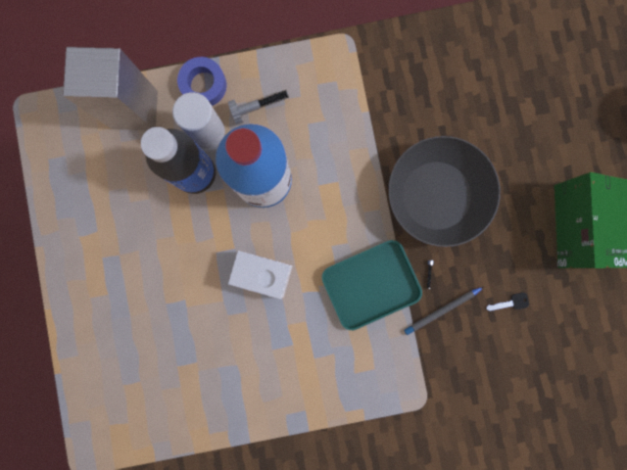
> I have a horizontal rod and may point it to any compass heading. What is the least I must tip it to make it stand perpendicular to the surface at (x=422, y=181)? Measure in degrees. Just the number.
90
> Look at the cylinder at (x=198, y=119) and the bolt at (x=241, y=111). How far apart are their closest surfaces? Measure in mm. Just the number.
15
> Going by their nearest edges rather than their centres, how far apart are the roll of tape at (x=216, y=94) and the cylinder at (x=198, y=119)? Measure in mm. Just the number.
10
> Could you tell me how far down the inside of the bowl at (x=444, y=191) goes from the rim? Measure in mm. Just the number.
36
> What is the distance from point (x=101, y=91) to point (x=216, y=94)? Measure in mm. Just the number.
140
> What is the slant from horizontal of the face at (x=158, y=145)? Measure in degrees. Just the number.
0
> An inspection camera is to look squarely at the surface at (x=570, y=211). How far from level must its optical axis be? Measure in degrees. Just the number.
0
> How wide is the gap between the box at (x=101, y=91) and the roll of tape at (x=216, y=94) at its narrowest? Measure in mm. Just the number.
29
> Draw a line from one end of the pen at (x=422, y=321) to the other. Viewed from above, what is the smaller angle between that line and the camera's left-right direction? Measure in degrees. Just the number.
30
